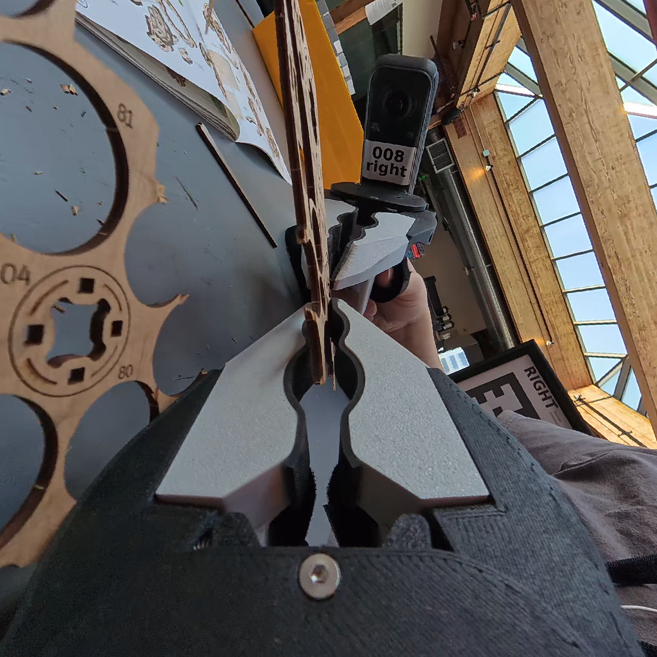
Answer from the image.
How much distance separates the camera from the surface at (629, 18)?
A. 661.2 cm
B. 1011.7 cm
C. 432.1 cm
C.
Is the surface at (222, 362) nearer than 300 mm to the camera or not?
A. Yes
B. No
A.
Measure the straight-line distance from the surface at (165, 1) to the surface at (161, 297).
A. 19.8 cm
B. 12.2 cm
A.
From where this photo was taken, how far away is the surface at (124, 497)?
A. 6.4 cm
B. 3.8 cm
A.
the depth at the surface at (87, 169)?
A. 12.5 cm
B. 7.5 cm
A.
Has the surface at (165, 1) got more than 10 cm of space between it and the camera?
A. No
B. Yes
B.
